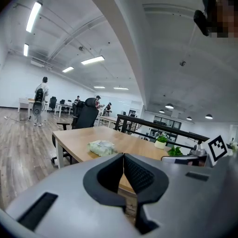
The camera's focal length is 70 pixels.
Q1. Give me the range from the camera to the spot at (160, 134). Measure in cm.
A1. About 76.7 cm.

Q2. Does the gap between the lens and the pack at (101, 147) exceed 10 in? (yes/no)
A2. Yes.

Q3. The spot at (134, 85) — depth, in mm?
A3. About 5129 mm.

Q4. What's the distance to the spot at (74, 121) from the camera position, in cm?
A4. About 149.0 cm.

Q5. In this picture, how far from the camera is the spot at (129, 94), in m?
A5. About 5.597 m.

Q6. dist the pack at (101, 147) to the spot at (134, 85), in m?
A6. About 5.645 m.

